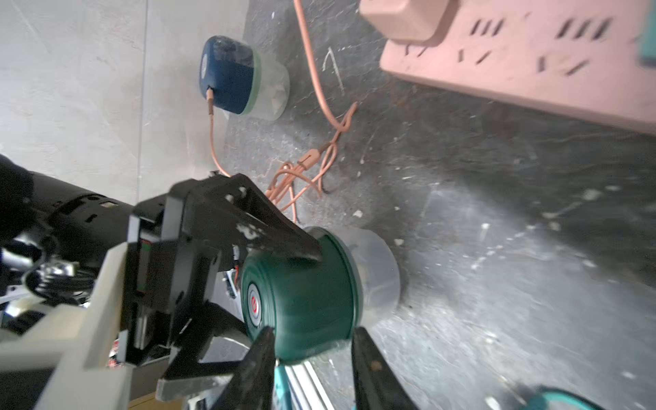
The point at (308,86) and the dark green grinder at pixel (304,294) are 27.2 cm apart.
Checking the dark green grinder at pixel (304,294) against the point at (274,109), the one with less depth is the dark green grinder at pixel (304,294).
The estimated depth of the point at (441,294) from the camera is 17.5 cm.
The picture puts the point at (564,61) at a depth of 10.8 cm.
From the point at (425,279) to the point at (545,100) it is 12.9 cm.
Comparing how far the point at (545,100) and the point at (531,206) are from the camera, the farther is the point at (531,206).
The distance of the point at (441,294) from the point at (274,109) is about 30.8 cm.
